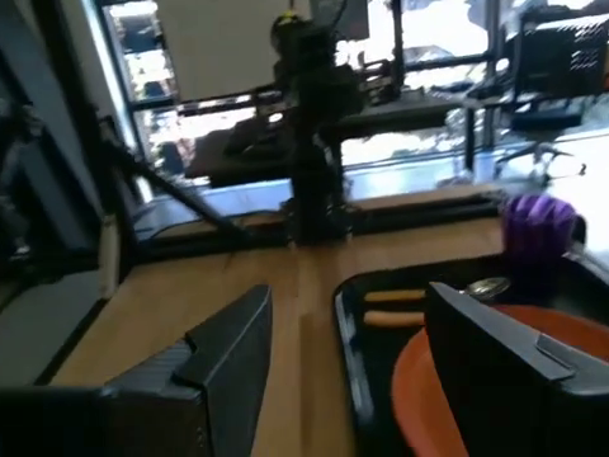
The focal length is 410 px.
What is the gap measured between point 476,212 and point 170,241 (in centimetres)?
59.9

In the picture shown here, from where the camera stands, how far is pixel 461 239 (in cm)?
71.9

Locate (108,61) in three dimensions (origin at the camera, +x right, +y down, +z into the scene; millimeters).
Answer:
(-1494, -1272, 3179)

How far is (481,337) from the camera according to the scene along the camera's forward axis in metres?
0.076

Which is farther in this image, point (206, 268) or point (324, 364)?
point (206, 268)

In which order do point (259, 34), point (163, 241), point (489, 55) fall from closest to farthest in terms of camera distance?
point (163, 241) < point (259, 34) < point (489, 55)

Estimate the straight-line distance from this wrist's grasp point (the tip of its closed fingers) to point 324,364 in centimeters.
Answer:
40.4

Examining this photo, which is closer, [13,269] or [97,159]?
[97,159]

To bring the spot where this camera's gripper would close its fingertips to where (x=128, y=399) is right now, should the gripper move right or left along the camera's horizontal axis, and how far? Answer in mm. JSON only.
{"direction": "left", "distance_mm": 30}

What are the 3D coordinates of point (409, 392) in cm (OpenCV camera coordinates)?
(10.3, 16.2, 40.3)

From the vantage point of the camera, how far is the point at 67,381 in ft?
1.709

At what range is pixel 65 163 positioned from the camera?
105.10 inches

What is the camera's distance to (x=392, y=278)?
61.5cm

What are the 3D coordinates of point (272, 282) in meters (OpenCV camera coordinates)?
(-0.052, 0.088, 0.673)

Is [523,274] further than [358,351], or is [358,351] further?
[523,274]

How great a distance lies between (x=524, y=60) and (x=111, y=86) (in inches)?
113.80

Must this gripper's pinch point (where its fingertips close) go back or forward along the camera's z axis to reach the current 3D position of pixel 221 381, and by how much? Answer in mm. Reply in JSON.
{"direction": "back", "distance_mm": 44}

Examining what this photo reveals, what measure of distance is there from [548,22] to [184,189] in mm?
2167

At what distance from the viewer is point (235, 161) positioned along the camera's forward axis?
1148 millimetres

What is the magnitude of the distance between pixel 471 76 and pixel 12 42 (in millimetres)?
3280

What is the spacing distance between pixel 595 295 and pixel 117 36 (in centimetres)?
355.3

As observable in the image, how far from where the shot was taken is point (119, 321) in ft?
2.062

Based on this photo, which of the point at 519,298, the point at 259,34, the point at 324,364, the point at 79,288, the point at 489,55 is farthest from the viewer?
the point at 489,55

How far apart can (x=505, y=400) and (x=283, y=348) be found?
0.476 meters

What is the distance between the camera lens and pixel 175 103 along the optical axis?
3330 mm

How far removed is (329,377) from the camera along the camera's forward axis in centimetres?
46.9

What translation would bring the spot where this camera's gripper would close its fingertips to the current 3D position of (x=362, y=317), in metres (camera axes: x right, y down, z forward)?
(0.064, 0.101, 0.442)
